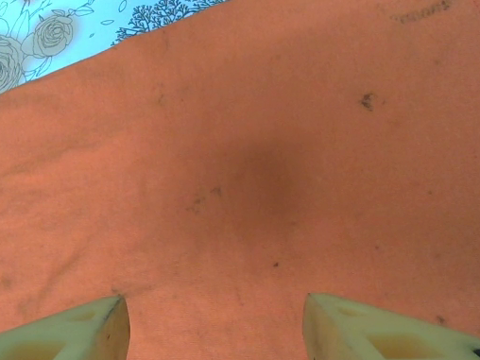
> What's the approach-axis offset to the orange cloth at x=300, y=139 from the fingertips?
A: 8.4 centimetres B: 2.7 centimetres C: 4.8 centimetres D: 14.8 centimetres
A: 8.4 centimetres
> the move, not forward, that aims the claw at the orange cloth?
A: right: 3.9 centimetres / up: 1.6 centimetres B: left: 3.9 centimetres / up: 1.6 centimetres
A: right: 3.9 centimetres / up: 1.6 centimetres
